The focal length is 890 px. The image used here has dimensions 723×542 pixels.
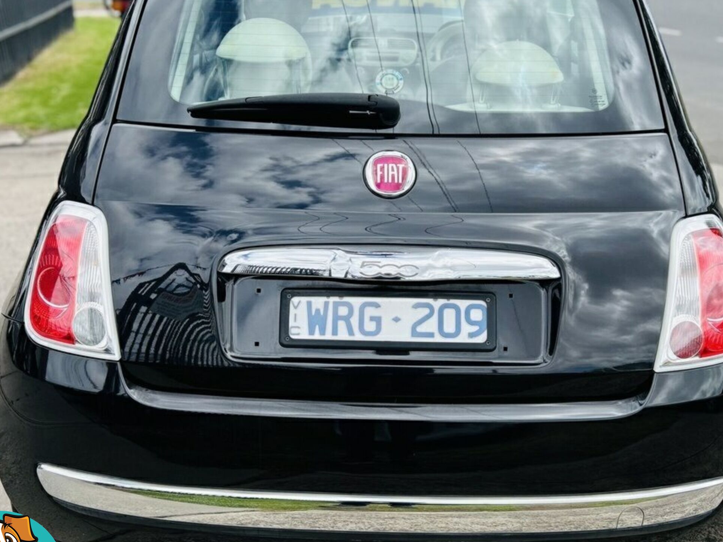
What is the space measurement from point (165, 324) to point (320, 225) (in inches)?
14.4

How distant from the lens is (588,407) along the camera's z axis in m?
1.75

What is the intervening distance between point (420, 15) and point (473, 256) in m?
0.77

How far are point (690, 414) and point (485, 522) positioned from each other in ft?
1.52

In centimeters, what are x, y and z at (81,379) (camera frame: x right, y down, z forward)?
(-56, 22, 180)

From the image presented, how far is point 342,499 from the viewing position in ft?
5.77

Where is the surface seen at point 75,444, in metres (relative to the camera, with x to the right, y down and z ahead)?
(-0.58, 0.35, 1.81)

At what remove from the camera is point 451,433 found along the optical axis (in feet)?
5.65

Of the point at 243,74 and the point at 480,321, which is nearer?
the point at 480,321

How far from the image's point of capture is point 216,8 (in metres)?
2.21

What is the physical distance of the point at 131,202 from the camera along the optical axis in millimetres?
1859

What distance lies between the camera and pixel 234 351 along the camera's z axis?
1754 mm

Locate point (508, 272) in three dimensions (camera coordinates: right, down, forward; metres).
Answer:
(0.29, 0.00, 1.75)

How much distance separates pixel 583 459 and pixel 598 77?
93 cm

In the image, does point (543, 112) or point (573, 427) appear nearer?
point (573, 427)

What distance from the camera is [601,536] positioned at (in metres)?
1.79

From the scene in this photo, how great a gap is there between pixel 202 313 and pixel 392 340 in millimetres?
382

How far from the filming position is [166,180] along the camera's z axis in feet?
6.15

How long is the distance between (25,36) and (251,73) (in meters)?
10.3

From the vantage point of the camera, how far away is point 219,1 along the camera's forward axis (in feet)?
7.29
